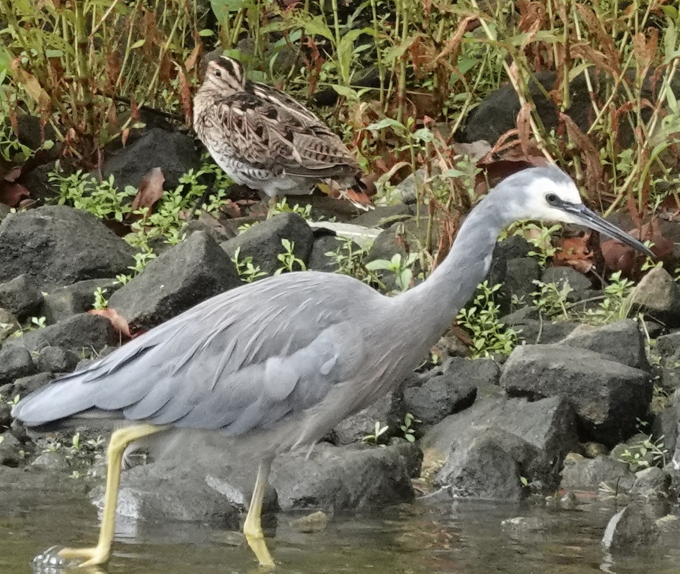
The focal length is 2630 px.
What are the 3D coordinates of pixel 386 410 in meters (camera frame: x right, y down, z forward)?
(0.22, 0.57, 12.21)

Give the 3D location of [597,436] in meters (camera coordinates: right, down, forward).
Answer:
(1.19, 0.69, 12.18)

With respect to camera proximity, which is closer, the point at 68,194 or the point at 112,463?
the point at 112,463

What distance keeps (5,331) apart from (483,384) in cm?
297

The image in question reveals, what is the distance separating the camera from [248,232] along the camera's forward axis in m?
14.8

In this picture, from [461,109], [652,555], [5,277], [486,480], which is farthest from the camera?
[461,109]

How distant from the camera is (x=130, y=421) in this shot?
31.9ft

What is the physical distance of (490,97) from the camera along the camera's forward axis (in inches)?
710

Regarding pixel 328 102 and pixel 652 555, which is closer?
pixel 652 555

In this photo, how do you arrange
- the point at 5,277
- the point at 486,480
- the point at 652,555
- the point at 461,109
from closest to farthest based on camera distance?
1. the point at 652,555
2. the point at 486,480
3. the point at 5,277
4. the point at 461,109

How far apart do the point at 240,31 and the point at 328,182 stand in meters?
3.28

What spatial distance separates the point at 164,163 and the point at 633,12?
4085 mm

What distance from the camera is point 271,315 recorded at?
9757 mm

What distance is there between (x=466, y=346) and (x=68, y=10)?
456 centimetres

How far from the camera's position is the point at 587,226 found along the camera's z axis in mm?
9622

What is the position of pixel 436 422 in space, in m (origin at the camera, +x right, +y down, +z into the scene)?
(0.46, 0.64, 12.47)

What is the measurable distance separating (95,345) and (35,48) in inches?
154

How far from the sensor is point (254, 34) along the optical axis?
19049 mm

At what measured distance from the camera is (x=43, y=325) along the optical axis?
14204 millimetres

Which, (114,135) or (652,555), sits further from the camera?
(114,135)

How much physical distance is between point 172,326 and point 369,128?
445cm

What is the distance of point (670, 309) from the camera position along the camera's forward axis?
539 inches

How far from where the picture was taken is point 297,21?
55.4 feet
